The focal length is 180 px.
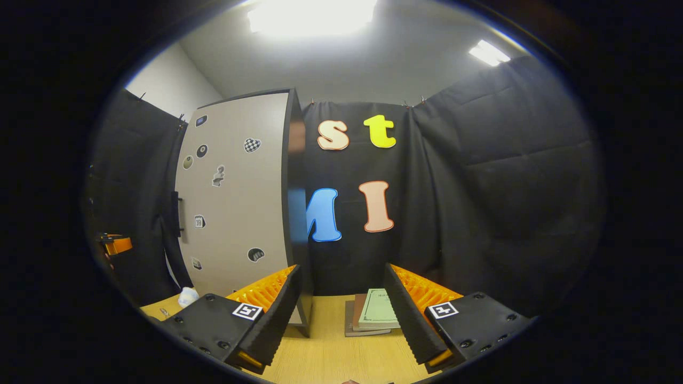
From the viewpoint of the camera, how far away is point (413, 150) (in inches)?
40.63

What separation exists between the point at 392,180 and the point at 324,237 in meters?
0.588

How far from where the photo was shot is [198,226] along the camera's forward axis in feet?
0.930

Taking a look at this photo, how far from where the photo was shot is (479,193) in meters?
0.658

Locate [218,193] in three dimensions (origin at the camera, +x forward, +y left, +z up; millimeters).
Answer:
(309, 278, 6)

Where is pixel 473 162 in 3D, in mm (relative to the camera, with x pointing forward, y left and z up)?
(681, -674, 195)

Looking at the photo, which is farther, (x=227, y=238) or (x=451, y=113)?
(x=451, y=113)

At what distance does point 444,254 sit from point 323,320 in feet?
2.492

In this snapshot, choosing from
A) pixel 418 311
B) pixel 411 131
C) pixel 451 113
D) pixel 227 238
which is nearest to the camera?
pixel 418 311

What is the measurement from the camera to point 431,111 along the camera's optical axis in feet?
2.948

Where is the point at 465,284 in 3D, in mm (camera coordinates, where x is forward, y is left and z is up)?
(661, -703, -575)

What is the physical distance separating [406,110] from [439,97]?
349 millimetres

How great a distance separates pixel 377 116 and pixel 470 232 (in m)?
1.079

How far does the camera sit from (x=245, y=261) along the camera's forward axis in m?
0.301

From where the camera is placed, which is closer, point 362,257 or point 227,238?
point 227,238

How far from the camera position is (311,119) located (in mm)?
1070

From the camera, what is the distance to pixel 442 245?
839 millimetres

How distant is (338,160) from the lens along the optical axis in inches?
41.71

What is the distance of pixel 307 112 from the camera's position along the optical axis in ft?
3.522

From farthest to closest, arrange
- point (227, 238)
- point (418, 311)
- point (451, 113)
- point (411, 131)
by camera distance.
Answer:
point (411, 131) > point (451, 113) > point (227, 238) > point (418, 311)

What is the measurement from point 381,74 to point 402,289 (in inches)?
74.58

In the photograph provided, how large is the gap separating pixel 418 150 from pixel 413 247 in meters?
0.723

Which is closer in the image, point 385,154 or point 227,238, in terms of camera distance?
point 227,238
